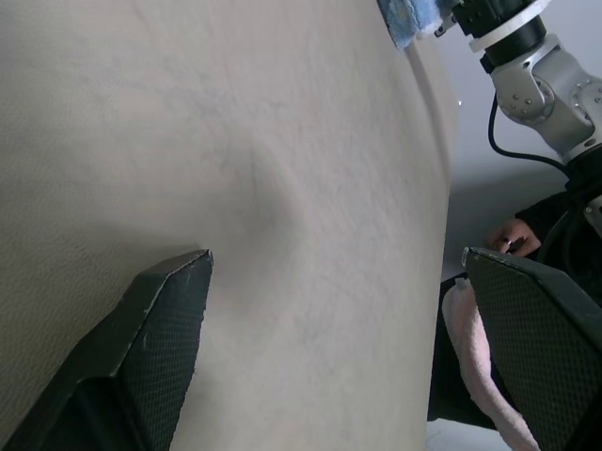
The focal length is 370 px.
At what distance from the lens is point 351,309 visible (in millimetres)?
160

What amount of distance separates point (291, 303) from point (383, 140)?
159 mm

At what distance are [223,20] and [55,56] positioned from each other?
0.215 feet

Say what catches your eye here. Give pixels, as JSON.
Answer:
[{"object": "pink cloth", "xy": [469, 348]}]

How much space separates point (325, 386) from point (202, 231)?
0.072m

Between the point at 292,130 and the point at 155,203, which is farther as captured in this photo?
the point at 292,130

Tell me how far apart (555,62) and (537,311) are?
12.72 inches

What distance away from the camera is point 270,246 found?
124 millimetres

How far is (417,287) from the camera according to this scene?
0.244 meters

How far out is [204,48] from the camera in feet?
0.380

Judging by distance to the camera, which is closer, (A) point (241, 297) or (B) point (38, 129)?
(B) point (38, 129)

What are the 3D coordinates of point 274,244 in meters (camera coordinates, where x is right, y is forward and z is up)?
(-0.009, 0.126, -0.006)

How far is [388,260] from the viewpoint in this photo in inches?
8.24

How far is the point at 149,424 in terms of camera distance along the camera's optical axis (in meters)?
0.063

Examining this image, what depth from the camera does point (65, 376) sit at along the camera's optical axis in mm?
56

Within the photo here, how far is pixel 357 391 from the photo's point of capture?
0.491 ft

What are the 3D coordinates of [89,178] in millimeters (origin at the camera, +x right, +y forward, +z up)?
(-45, 79, 11)

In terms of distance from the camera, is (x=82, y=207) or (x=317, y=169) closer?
(x=82, y=207)
